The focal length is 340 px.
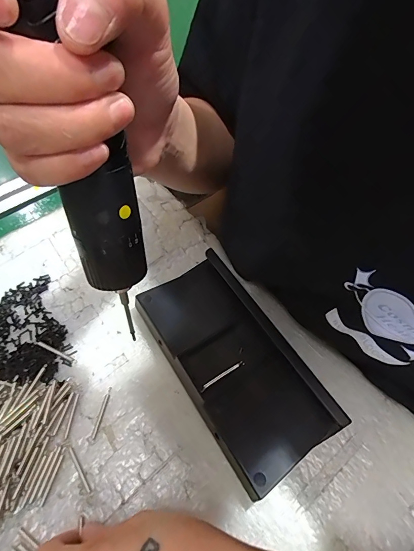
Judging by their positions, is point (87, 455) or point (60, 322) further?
point (60, 322)

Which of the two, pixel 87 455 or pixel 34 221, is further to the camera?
pixel 34 221

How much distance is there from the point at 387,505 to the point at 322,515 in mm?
43

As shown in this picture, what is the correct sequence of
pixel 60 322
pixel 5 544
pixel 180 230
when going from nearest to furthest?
1. pixel 5 544
2. pixel 60 322
3. pixel 180 230

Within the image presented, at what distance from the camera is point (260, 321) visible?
0.268 meters

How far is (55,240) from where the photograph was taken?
33.2 centimetres

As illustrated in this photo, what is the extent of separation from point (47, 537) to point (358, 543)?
0.633ft

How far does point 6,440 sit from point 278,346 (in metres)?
0.199

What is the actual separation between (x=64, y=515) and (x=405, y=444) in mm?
234

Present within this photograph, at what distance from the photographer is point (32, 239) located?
0.332 m

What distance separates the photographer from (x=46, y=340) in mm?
277

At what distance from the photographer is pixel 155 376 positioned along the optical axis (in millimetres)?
267

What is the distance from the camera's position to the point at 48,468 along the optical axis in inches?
9.03

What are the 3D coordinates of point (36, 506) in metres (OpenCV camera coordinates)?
(-0.109, 0.148, 0.219)

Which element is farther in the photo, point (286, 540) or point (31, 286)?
point (31, 286)

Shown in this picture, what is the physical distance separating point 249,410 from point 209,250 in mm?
133

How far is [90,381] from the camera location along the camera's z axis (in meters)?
0.263

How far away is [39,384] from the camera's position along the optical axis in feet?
0.841

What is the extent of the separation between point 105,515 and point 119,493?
14 millimetres

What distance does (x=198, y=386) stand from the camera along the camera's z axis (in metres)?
0.240

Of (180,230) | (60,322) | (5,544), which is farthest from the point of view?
(180,230)

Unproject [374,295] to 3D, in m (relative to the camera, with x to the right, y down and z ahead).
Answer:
(0.087, 0.011, 0.178)

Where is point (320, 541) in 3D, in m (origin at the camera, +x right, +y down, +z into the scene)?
(0.070, 0.165, 0.213)
